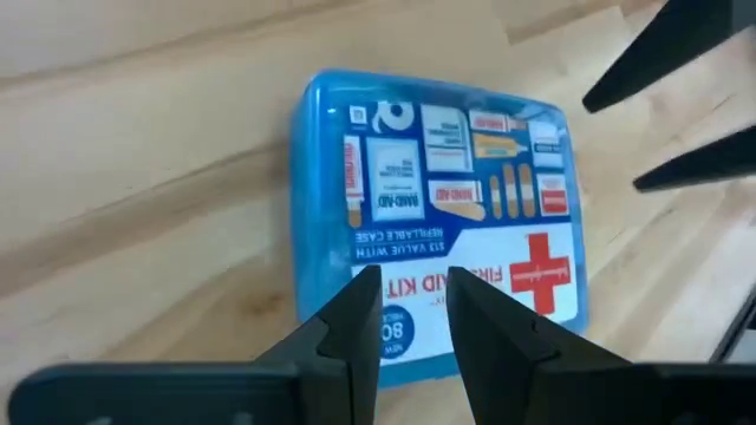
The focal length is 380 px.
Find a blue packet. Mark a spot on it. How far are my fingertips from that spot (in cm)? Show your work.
Where the fingertips would meet: pixel (416, 283), depth ≈ 11.0 cm
Blue packet: pixel (434, 187), depth ≈ 17.4 cm
Ahead = object depth - fingertip depth = 17.4 - 11.0 = 6.4 cm
Right of the fingertips ≈ 1.4 cm
Down from the fingertips ≈ -3.2 cm
Distance = √(ahead² + right² + down²) = √(6.4² + 1.4² + (-3.2)²) = 7.3 cm
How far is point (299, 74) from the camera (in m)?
0.195
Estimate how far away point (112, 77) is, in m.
0.156
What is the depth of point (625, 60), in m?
0.145
